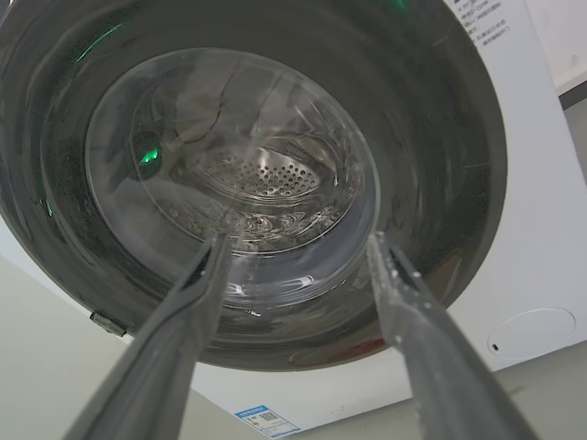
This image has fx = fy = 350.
**Compute the depth difference, point (400, 400) minus point (556, 359). Use a full sentence.**
The depth gap between point (556, 359) and the farther point (400, 400) is 7.7 centimetres.

**Tell me the distance between point (243, 35) and point (407, 427). Use a full sentence.**
The segment joining point (243, 35) and point (407, 427) has a length of 61.2 centimetres.

**Estimate depth: point (67, 106). Use a full sentence.**
The range from the camera to point (67, 106) is 30.4 centimetres.

**camera-to-point (407, 427) minus camera-to-point (243, 35)? Use a full sentence.**
Seen from the camera, point (407, 427) lies further off than point (243, 35) by about 30.6 centimetres.

